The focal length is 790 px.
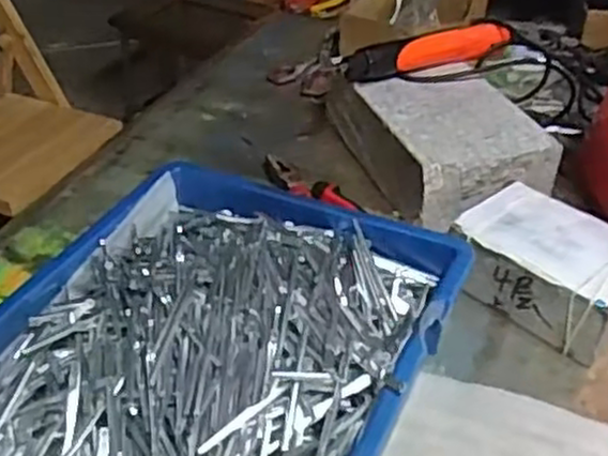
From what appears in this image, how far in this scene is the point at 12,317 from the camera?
1.808 feet

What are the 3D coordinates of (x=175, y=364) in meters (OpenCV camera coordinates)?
(-0.085, 0.090, 0.516)

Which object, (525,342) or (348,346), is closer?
(348,346)

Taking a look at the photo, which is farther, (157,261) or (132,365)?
(157,261)

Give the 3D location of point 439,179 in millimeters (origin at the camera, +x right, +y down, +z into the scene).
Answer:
(119, -43, 703)

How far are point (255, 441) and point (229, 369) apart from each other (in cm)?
5.2

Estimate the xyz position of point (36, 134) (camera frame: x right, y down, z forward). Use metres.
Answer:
(-0.435, -0.153, 1.273)

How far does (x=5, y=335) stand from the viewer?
0.54 meters

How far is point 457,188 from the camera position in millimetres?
712

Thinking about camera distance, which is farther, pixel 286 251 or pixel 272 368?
pixel 286 251

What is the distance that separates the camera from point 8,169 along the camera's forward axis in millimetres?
1227

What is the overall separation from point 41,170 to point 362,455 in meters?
0.93

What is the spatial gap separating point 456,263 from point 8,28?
992mm

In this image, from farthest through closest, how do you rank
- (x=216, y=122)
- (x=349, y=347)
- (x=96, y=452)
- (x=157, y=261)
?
1. (x=216, y=122)
2. (x=157, y=261)
3. (x=349, y=347)
4. (x=96, y=452)

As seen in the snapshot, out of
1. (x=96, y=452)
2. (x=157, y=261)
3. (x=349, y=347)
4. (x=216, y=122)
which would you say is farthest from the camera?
(x=216, y=122)

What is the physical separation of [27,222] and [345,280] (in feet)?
1.14

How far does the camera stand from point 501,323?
657 millimetres

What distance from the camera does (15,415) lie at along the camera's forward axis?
0.49 metres

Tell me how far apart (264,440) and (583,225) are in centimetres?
33.7

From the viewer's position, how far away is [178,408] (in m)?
0.50

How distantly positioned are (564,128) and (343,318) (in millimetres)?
451

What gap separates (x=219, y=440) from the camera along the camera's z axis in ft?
1.55

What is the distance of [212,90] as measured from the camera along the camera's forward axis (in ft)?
3.08
